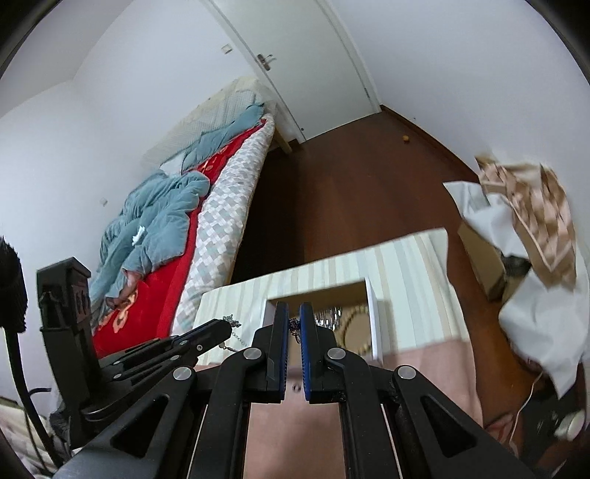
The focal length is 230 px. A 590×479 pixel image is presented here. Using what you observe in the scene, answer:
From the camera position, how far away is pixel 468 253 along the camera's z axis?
0.628 m

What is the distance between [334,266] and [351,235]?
2.233 feet

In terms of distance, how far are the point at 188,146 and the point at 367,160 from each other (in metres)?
1.777

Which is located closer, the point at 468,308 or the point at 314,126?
the point at 468,308

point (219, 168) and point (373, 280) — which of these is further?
point (219, 168)

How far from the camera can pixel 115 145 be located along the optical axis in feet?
6.000

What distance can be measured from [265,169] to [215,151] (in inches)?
23.28

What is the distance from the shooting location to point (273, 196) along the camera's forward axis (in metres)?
1.725

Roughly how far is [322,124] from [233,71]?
1051 mm

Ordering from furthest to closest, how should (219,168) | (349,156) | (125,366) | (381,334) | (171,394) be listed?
1. (349,156)
2. (219,168)
3. (381,334)
4. (125,366)
5. (171,394)

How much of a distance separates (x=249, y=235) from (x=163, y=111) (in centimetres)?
174.7

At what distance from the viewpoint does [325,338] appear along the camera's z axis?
8.8cm

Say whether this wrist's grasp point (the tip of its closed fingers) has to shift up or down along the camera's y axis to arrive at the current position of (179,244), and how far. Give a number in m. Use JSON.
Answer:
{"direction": "up", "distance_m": 0.057}

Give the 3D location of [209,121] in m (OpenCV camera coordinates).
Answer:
(-0.816, -1.264, 1.855)

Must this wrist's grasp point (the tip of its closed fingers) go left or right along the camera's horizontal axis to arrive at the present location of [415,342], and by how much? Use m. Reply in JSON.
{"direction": "right", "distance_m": 0.181}

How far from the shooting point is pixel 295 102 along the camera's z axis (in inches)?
73.72

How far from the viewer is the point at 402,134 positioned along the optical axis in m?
1.450

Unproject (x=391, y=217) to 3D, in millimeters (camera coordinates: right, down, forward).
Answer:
(482, -163, 1037)

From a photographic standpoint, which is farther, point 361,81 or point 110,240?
point 361,81

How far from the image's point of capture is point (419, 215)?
3.128 ft

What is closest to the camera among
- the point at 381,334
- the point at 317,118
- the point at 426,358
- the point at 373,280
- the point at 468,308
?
the point at 426,358

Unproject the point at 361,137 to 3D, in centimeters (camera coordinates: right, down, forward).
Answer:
(58.4, -95.8, 169.3)

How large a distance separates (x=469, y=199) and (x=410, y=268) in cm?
53.0

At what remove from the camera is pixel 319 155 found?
182.6cm

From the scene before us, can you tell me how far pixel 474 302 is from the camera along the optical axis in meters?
0.597

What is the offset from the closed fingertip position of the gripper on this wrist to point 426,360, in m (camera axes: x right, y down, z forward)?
(0.191, 0.121, 0.127)

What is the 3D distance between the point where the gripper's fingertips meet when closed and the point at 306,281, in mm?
334
